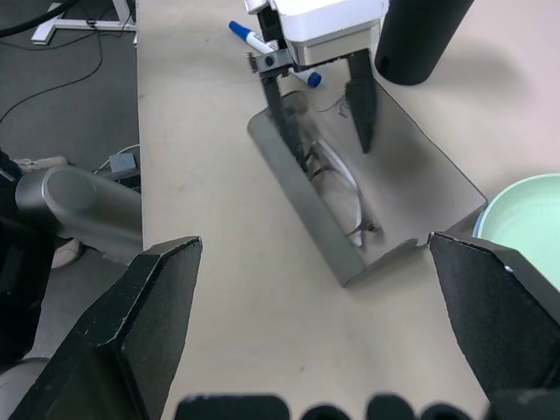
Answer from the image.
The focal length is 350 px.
Q1. Of the open case located at (x=411, y=197) and point (x=485, y=255), which one is farther from the camera? Reply in plain English.
A1. Of point (x=485, y=255) and the open case located at (x=411, y=197), the one sitting further away is the open case located at (x=411, y=197).

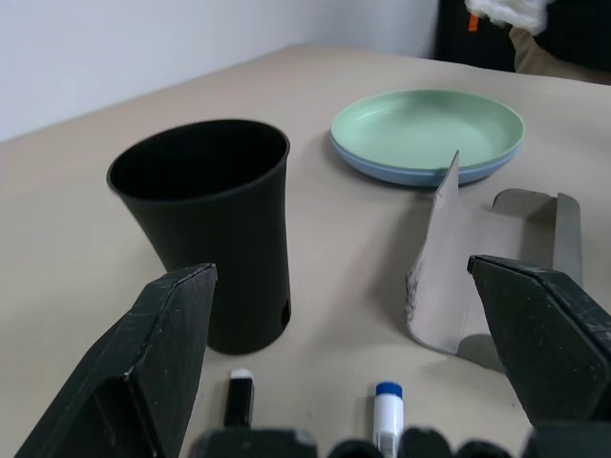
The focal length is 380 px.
Q2. Of the black-capped marker located at (x=239, y=396) and the light blue plate located at (x=382, y=170), which one is farther from the camera? Reply in plain English.
A2. Of the light blue plate located at (x=382, y=170) and the black-capped marker located at (x=239, y=396), the one sitting further away is the light blue plate.

